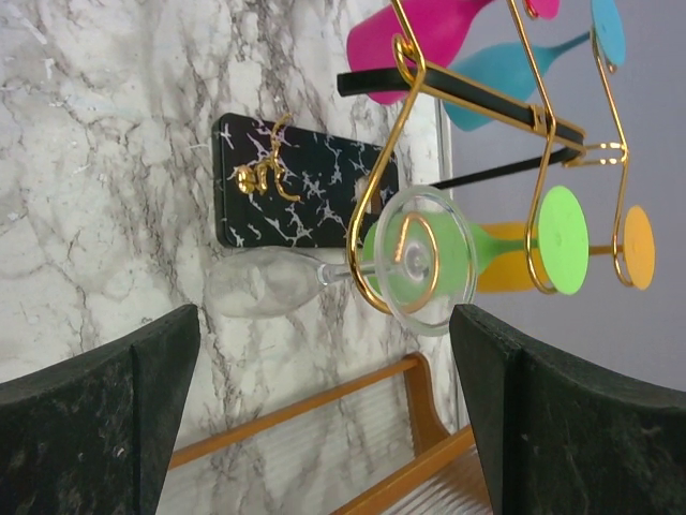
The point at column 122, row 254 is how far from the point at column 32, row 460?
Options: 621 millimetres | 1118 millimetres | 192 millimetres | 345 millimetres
345 millimetres

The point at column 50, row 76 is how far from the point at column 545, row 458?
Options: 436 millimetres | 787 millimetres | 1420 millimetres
436 millimetres

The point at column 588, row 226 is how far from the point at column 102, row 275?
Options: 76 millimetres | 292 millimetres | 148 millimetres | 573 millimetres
573 millimetres

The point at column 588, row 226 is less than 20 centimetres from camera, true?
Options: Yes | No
No

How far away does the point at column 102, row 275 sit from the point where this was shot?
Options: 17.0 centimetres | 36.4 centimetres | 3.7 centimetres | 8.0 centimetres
36.4 centimetres

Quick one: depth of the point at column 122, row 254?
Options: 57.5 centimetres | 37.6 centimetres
37.6 centimetres

